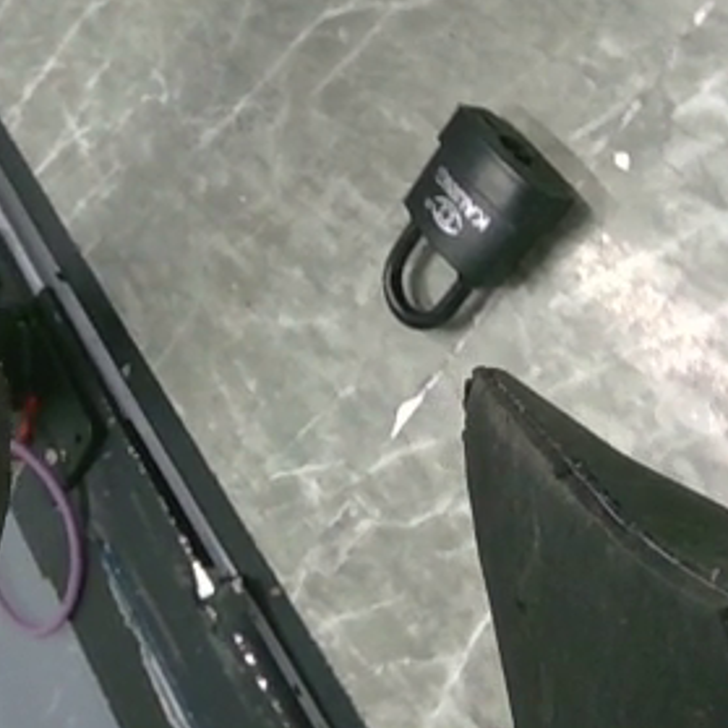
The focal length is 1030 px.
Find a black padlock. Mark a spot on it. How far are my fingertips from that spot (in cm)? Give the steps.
Where the fingertips would meet: at (237, 388), depth ≈ 14.9 cm
Black padlock: at (491, 199), depth ≈ 37.7 cm
Ahead = object depth - fingertip depth = 37.7 - 14.9 = 22.8 cm
Right of the fingertips ≈ 8.5 cm
Down from the fingertips ≈ -4.1 cm
Distance = sqrt(ahead^2 + right^2 + down^2) = sqrt(22.8^2 + 8.5^2 + (-4.1)^2) = 24.7 cm
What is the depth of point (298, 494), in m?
0.483
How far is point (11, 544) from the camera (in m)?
0.669
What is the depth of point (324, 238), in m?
0.479
